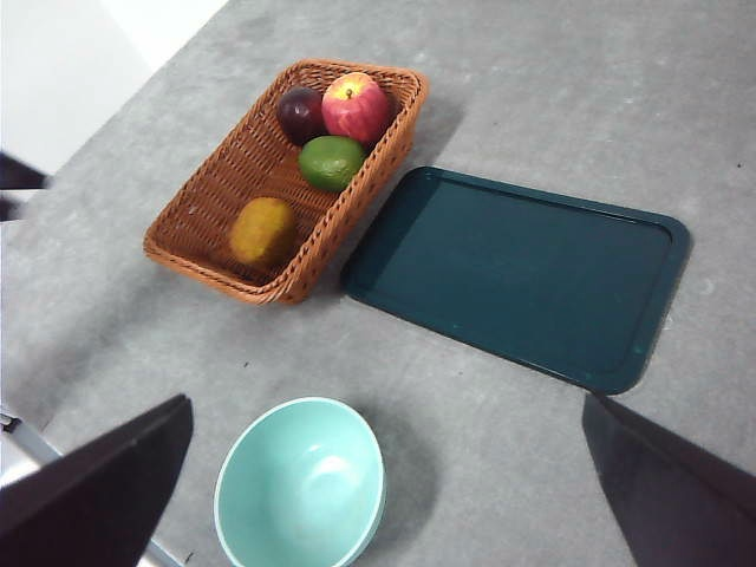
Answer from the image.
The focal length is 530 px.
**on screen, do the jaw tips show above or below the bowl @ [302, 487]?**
above

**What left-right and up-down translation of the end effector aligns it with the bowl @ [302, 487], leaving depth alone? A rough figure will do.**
2 inches left, 8 inches down

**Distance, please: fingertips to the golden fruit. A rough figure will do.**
16 inches

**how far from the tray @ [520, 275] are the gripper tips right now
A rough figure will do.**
14 inches

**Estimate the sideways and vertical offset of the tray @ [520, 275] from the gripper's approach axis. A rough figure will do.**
4 inches right, 3 inches down

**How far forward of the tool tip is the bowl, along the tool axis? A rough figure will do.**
8 inches

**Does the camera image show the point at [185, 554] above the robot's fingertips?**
no

